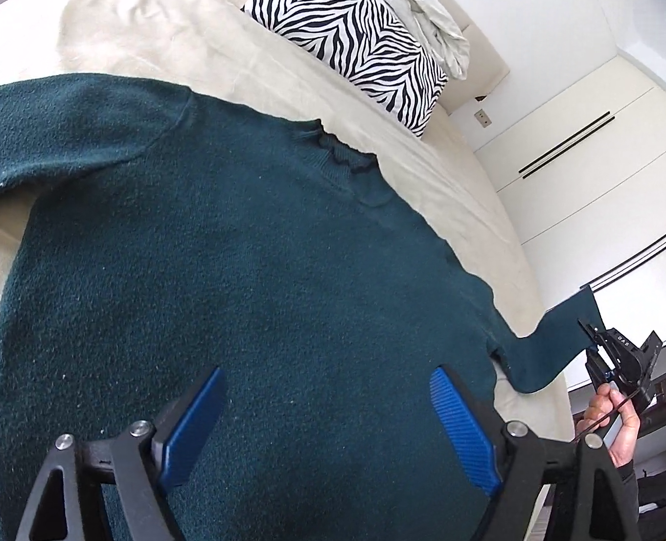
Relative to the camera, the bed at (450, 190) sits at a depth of 63.7 centimetres.
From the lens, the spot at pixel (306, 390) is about 17.8 centimetres away.
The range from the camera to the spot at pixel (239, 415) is 14.2 centimetres.
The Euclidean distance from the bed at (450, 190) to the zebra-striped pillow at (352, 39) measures 43.9 centimetres.
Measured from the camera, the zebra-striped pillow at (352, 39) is 56.3 centimetres away.
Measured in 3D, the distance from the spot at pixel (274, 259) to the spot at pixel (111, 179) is 12.6 centimetres.
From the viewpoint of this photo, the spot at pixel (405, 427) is 21.8 centimetres away.
